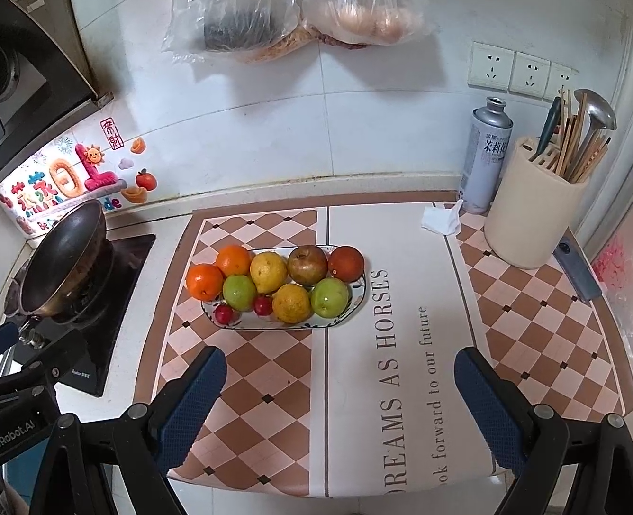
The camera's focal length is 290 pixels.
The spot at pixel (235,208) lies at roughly 0.65 m from the camera.
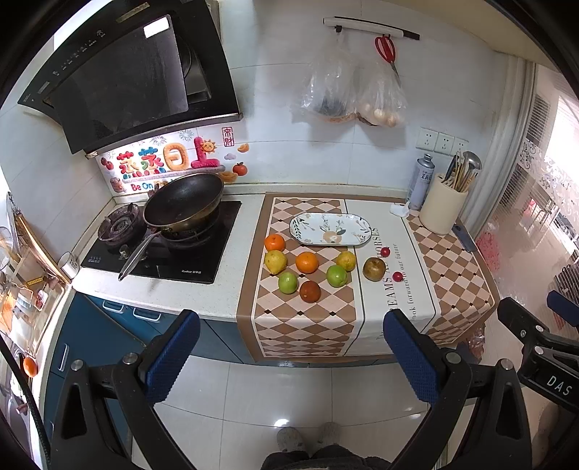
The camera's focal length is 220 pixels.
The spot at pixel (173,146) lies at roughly 0.77 m from the camera.
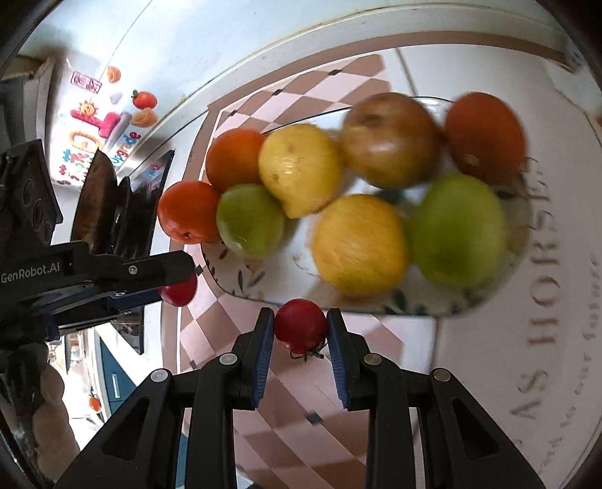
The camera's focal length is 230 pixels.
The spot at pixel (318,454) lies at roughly 0.15 m from the camera.
